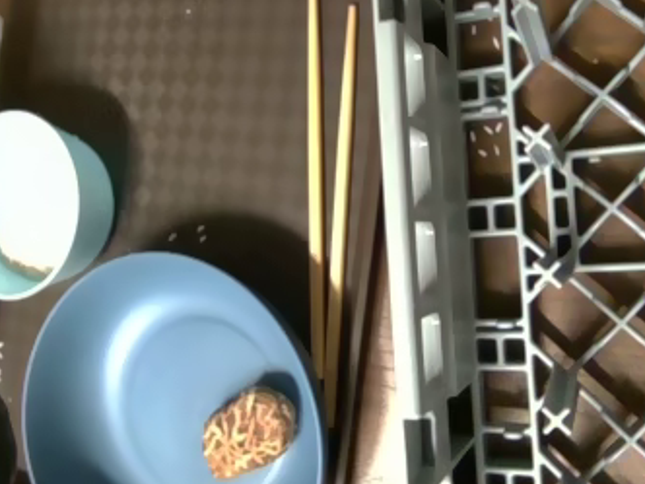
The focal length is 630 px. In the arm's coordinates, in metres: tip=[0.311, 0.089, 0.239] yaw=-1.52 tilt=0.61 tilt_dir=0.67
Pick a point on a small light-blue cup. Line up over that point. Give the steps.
Small light-blue cup: pixel (12, 129)
Spot straight below the gripper: (522, 312)
Error right in the picture: about -0.315 m
Error up in the picture: about 0.108 m
Picture right, in the arm's axes = (cos(yaw), sin(yaw)) = (cos(-1.52), sin(-1.52)) = (0.051, -0.999)
Picture up, in the arm's axes = (-sin(yaw), cos(yaw)) = (0.999, 0.051)
Move = error right * picture right + error up * picture up = -0.315 * (0.051, -0.999) + 0.108 * (0.999, 0.051) = (0.092, 0.320) m
New position = tip + move = (0.311, 0.089) + (0.092, 0.320) = (0.403, 0.409) m
Distance to move = sqrt(0.092^2 + 0.320^2) = 0.333 m
Lined up before moving (within 0.02 m)? 0.333 >= 0.02, so no
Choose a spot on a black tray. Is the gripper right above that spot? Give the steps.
Black tray: pixel (156, 24)
Spot straight below the gripper: (522, 312)
Error right in the picture: about -0.233 m
Error up in the picture: about 0.180 m
Picture right, in the arm's axes = (cos(yaw), sin(yaw)) = (cos(-1.52), sin(-1.52)) = (0.051, -0.999)
Picture up, in the arm's axes = (-sin(yaw), cos(yaw)) = (0.999, 0.051)
Move = error right * picture right + error up * picture up = -0.233 * (0.051, -0.999) + 0.180 * (0.999, 0.051) = (0.168, 0.242) m
New position = tip + move = (0.311, 0.089) + (0.168, 0.242) = (0.479, 0.331) m
Distance to move = sqrt(0.168^2 + 0.242^2) = 0.295 m
Lined up (within 0.02 m)? 0.295 >= 0.02, so no
